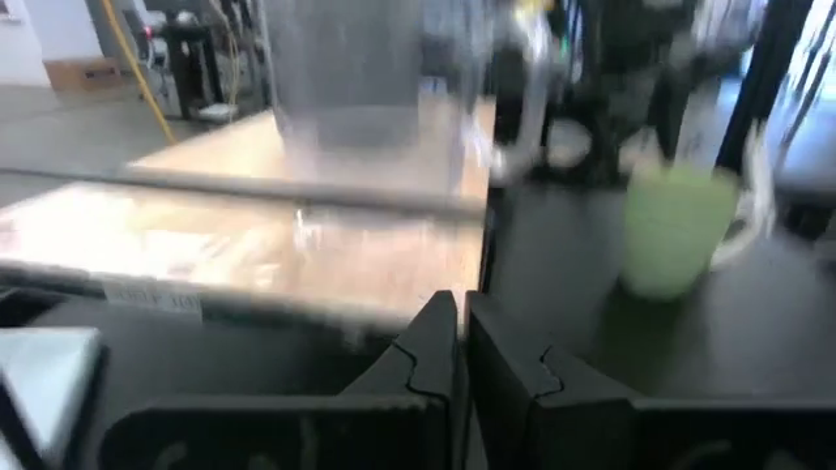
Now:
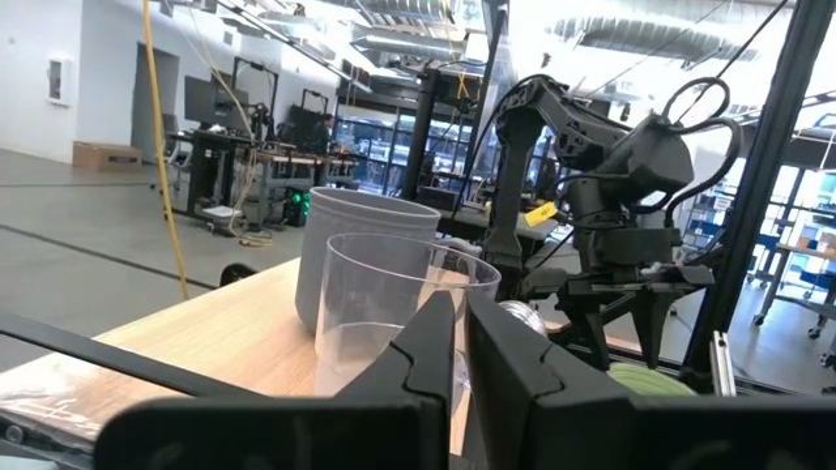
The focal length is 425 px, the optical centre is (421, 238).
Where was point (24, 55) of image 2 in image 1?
out of view
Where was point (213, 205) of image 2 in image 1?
[208, 105]
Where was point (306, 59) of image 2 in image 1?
out of view
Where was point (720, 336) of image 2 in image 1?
[757, 131]
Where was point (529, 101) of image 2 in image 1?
out of view
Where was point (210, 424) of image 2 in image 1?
on the gripper
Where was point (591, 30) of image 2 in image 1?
out of view
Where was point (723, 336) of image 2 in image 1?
[760, 131]
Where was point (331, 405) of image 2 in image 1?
on the gripper
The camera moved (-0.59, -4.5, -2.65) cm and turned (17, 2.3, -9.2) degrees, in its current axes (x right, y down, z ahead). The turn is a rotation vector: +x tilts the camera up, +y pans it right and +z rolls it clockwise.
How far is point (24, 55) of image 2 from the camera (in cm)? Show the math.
Match in image 1: out of view, so can't triangulate
Depth ~ 505.1 cm
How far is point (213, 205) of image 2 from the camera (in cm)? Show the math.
Match in image 1: (208, 105)
Lens distortion: small
With the camera's turn undone = (208, 105) rotated by (-17, -2.3, 9.2) degrees = (213, 201)
Shift in y = 201 - 205 = -4 px, too small to triangulate
Depth ~ 426.5 cm
